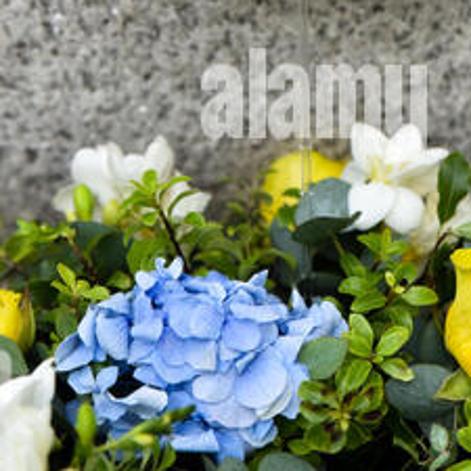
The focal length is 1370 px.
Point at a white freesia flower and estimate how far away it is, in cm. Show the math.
Pixel: (122, 174)
Opposite edges: (72, 176), (208, 195)
Apparent size = sqrt((208 - 72)^2 + (195 - 176)^2) = 137 px
Actual size ≈ 5.1 cm
Distance = focal length * actual size / apparent size = 1370 * 5.1 / 137 = 51.0 cm
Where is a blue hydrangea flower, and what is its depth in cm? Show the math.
Pixel: (195, 356)
Opposite edges: (57, 359), (346, 327)
Apparent size = sqrt((346 - 57)^2 + (359 - 327)^2) = 291 px
Actual size ≈ 8.9 cm
Distance = focal length * actual size / apparent size = 1370 * 8.9 / 291 = 41.9 cm
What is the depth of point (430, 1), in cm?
53.0
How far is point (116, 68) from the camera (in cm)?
53.3
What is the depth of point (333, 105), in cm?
54.4
